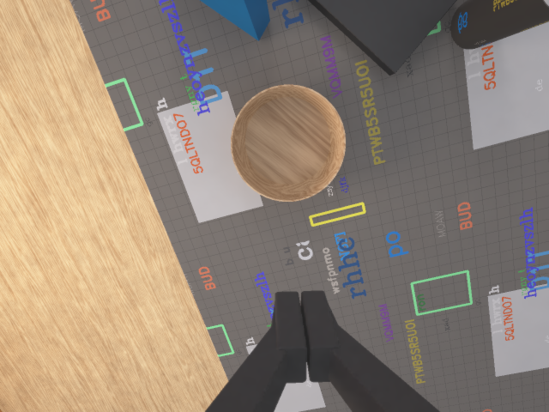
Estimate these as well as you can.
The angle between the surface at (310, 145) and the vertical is 90°.
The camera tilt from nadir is 17°.
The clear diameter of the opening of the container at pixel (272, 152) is 12.8 centimetres.
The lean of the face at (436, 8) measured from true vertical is 90°.
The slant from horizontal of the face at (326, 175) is 84°.
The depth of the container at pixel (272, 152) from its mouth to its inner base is 5.7 centimetres.
